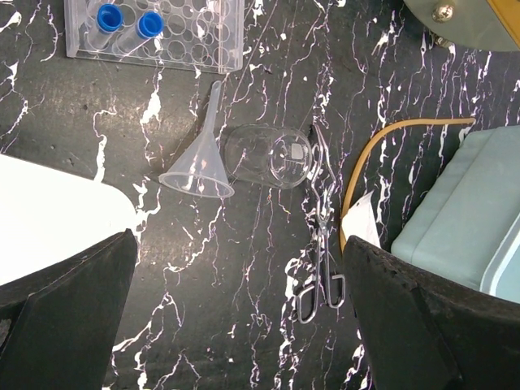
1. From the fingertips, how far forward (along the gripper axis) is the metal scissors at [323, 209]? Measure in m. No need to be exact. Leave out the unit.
0.17
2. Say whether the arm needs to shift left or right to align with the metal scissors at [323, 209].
right
